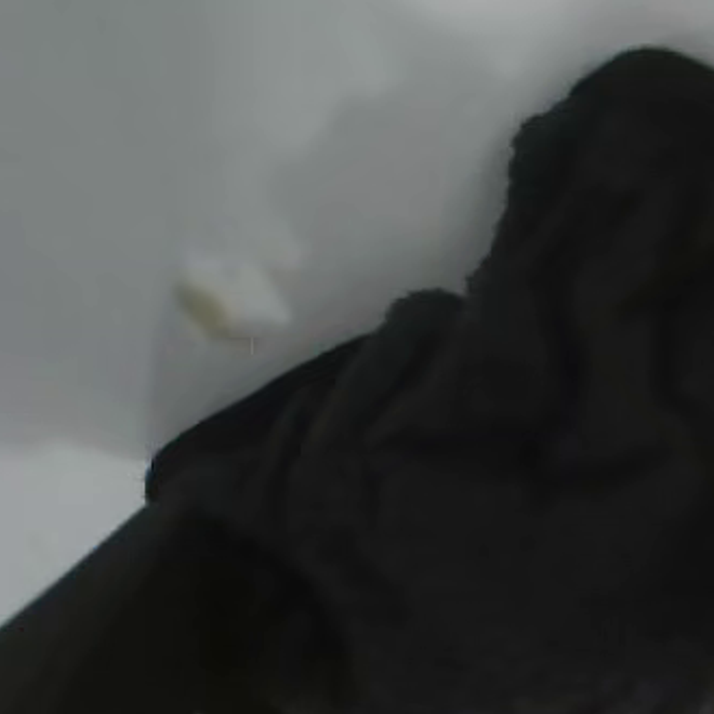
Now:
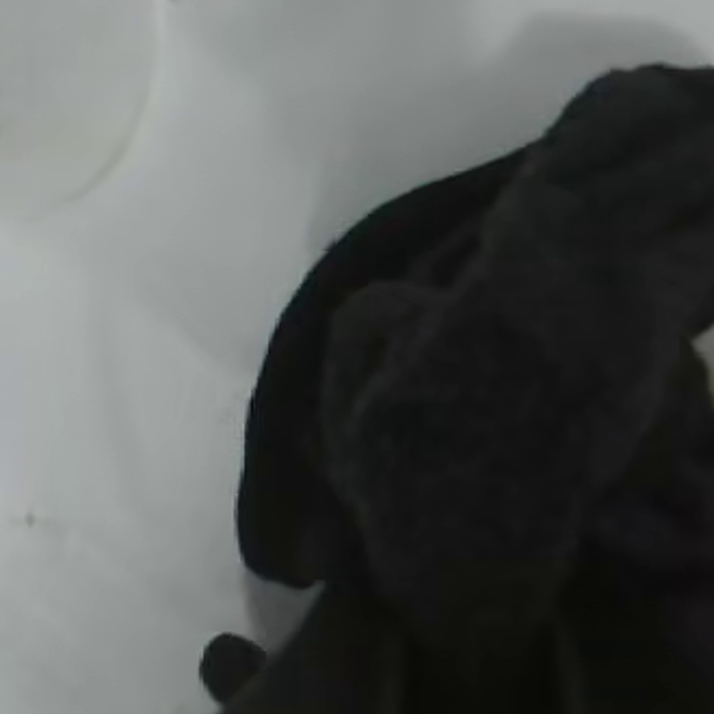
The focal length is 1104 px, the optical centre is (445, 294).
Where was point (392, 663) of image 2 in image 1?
on the gripper
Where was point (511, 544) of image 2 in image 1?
on the gripper
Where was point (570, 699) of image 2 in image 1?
on the gripper
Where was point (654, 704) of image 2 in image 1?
on the gripper
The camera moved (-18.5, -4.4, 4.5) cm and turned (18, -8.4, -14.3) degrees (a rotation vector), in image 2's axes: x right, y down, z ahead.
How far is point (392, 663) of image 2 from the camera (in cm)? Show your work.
In image 1: it moves with the camera, so can't triangulate
Depth by eye ≈ 8.4 cm
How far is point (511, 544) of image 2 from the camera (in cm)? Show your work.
In image 1: it moves with the camera, so can't triangulate
Depth by eye ≈ 10.4 cm
